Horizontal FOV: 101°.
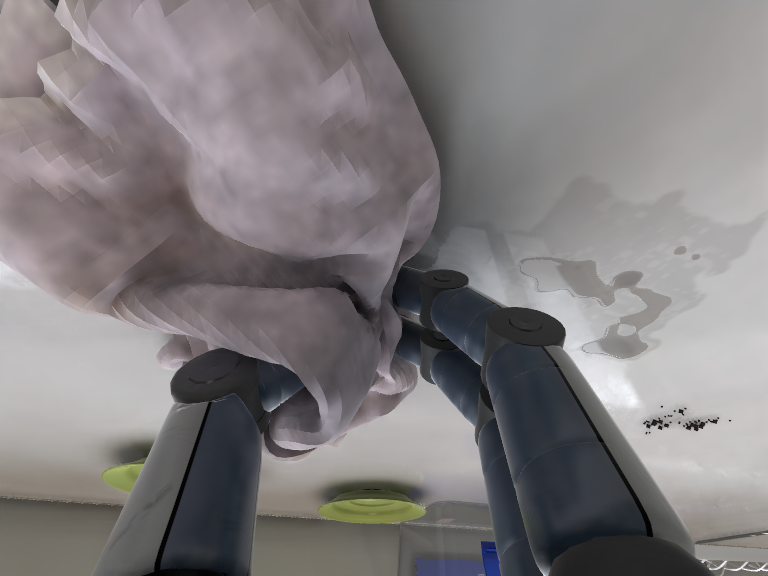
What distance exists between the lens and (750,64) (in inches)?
3.23

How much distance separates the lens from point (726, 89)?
0.086 metres

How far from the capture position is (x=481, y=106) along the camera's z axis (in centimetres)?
8.9

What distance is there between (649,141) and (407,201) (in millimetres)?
79

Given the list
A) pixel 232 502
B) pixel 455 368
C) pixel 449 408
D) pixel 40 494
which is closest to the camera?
pixel 232 502

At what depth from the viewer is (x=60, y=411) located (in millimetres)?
224

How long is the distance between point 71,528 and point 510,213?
61.0 centimetres

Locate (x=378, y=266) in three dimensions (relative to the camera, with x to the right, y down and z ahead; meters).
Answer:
(-0.002, -0.006, 0.088)

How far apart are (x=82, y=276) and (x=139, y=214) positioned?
0.066 feet

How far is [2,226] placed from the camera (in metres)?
0.071

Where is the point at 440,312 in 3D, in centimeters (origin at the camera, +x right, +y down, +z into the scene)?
(1.7, 0.7, 9.5)

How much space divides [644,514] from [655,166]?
0.353 ft

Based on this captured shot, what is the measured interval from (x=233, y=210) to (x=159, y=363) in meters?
0.122

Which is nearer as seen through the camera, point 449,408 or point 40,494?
point 449,408

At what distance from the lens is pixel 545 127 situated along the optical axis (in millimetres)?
93

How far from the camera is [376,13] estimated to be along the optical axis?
0.246 feet

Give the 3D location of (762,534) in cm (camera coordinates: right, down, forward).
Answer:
(68.7, 44.8, 57.1)

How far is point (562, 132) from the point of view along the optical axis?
94 mm

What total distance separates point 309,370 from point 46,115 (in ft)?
0.268

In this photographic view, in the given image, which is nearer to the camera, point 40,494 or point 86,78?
point 86,78

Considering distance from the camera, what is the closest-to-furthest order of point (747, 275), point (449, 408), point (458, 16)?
point (458, 16)
point (747, 275)
point (449, 408)

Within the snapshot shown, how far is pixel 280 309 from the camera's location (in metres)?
0.079

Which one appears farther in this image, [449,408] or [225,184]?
[449,408]
